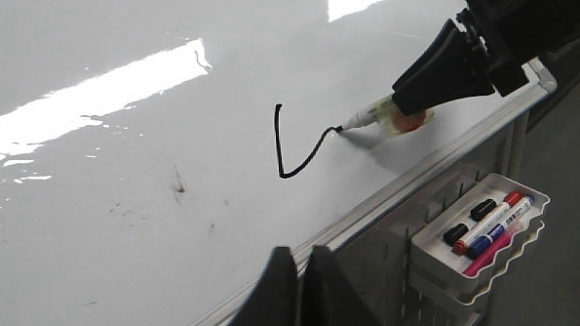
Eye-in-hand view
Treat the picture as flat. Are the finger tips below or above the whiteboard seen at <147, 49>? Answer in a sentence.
In the picture, the finger tips are below the whiteboard seen at <147, 49>.
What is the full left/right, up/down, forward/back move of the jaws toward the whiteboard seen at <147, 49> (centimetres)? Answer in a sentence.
In gripper coordinates, the offset from the fingertips to the whiteboard seen at <147, 49> is 11.5 centimeters left, 1.0 centimeters up and 28.1 centimeters forward.
